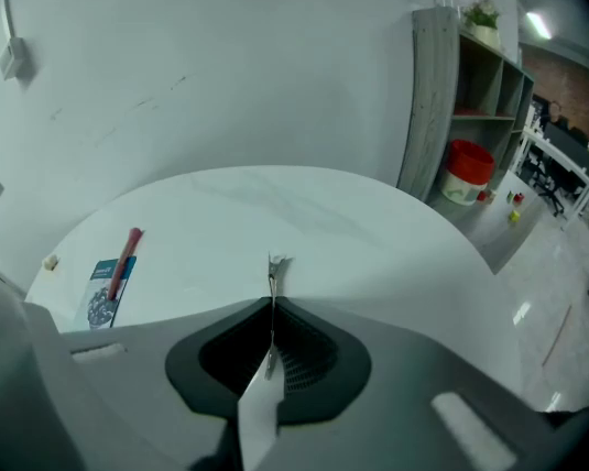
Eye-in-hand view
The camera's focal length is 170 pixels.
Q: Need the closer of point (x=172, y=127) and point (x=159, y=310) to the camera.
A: point (x=159, y=310)
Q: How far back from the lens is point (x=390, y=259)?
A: 123 mm
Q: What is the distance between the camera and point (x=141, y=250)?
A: 171 mm
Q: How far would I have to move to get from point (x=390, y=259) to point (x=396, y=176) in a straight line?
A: 564 mm
